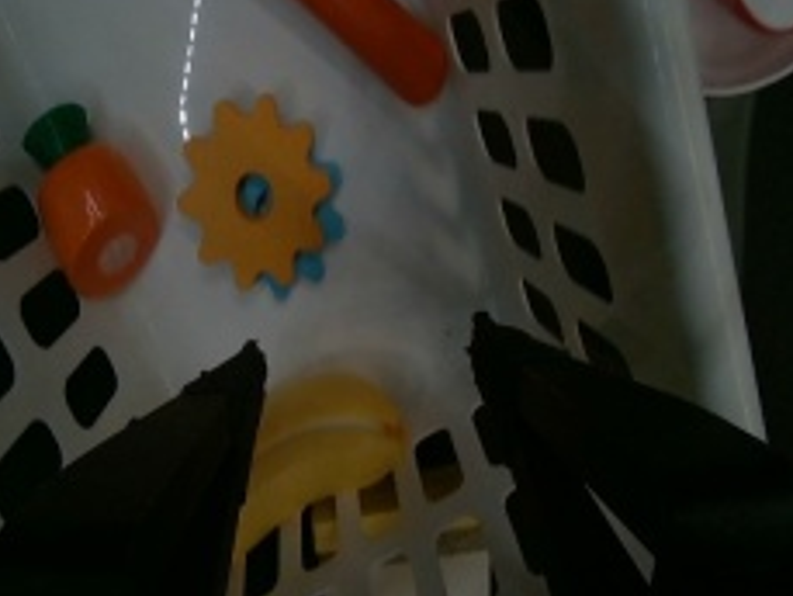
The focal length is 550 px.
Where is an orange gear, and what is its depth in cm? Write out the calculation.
Pixel: (240, 150)
Opposite edges: (185, 192), (330, 192)
Apparent size = 330 - 185 = 145 px
Physical size: about 5.4 cm
Depth = focal length * physical size / apparent size = 550 * 5.4 / 145 = 20.5 cm
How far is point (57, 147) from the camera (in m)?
0.19
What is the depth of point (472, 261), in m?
0.23
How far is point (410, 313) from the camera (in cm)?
23.4
